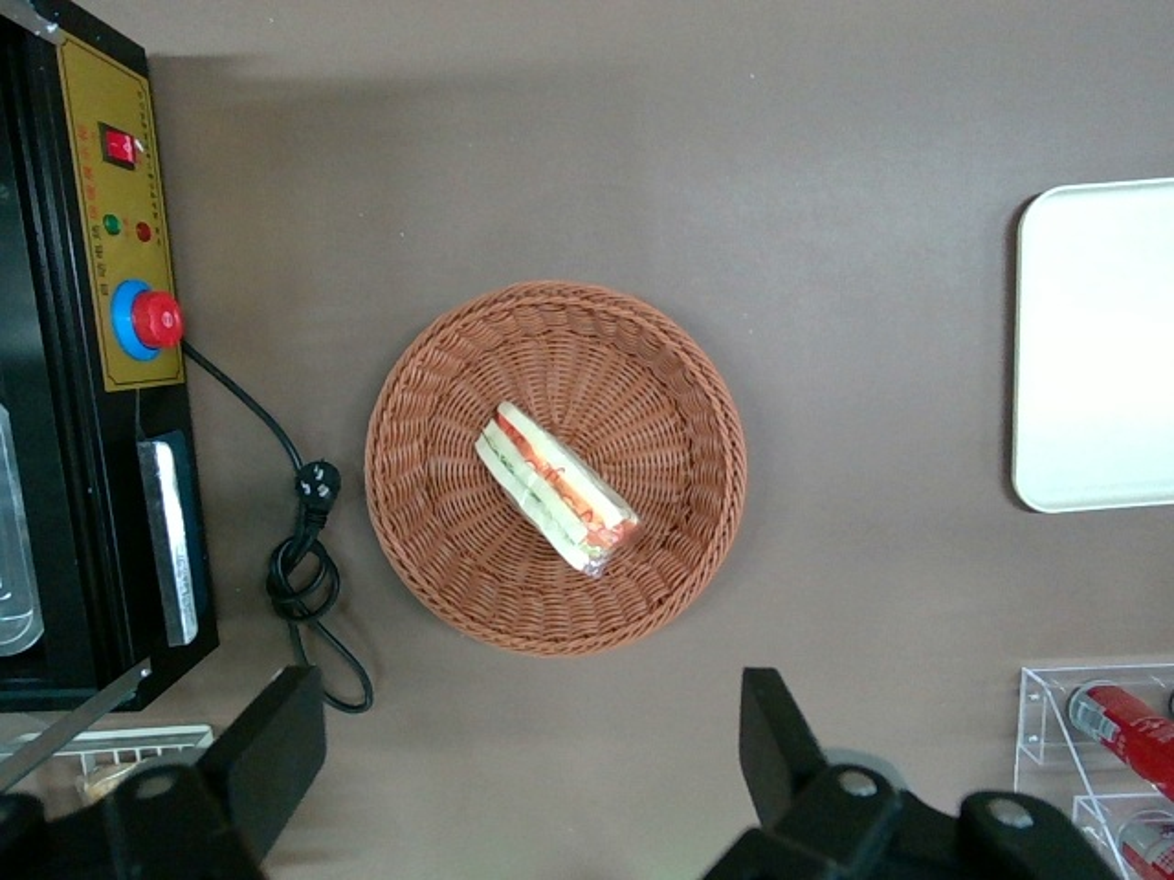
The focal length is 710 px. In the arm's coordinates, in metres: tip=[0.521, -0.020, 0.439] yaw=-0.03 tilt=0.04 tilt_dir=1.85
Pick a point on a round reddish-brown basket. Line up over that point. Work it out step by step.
Round reddish-brown basket: at (431, 534)
Going straight down, the gripper lands at: (579, 452)
Offset right in the image ≈ -0.124 m
Offset up in the image ≈ -0.071 m
Image right, in the arm's axes = (cos(yaw), sin(yaw)) = (cos(-0.03), sin(-0.03)) = (1.000, -0.030)
Image up, in the arm's axes = (-sin(yaw), cos(yaw)) = (0.030, 1.000)
Move = offset right * image right + offset up * image up = -0.124 * (1.000, -0.030) + (-0.071) * (0.030, 1.000) = (-0.126, -0.067) m
Goal = tip + move = (0.521, -0.020) + (-0.126, -0.067) = (0.395, -0.087) m
Distance to move = sqrt((-0.126)^2 + (-0.067)^2) = 0.143 m
Already lined up (within 0.02 m)? 0.143 >= 0.02, so no
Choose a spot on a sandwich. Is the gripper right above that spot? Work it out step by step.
Sandwich: at (556, 490)
Going straight down, the gripper lands at: (579, 452)
Offset right in the image ≈ -0.015 m
Offset up in the image ≈ -0.020 m
Image right, in the arm's axes = (cos(yaw), sin(yaw)) = (cos(-0.03), sin(-0.03)) = (1.000, -0.030)
Image up, in the arm's axes = (-sin(yaw), cos(yaw)) = (0.030, 1.000)
Move = offset right * image right + offset up * image up = -0.015 * (1.000, -0.030) + (-0.020) * (0.030, 1.000) = (-0.016, -0.020) m
Goal = tip + move = (0.521, -0.020) + (-0.016, -0.020) = (0.505, -0.040) m
Distance to move = sqrt((-0.016)^2 + (-0.020)^2) = 0.026 m
Lined up (within 0.02 m)? 0.026 >= 0.02, so no
